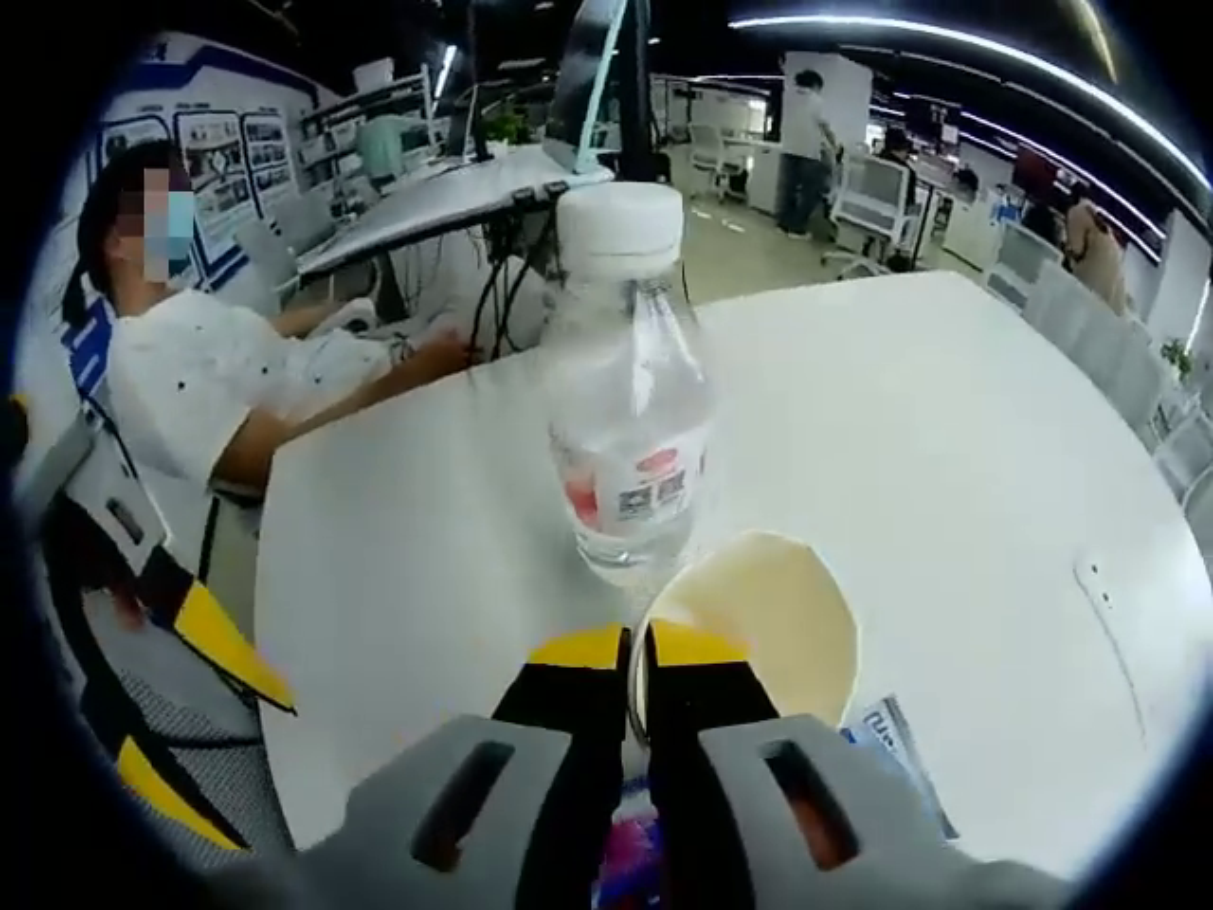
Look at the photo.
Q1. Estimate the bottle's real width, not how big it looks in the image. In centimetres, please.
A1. 4.9 cm.

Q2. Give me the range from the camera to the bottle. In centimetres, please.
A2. 10.4 cm.

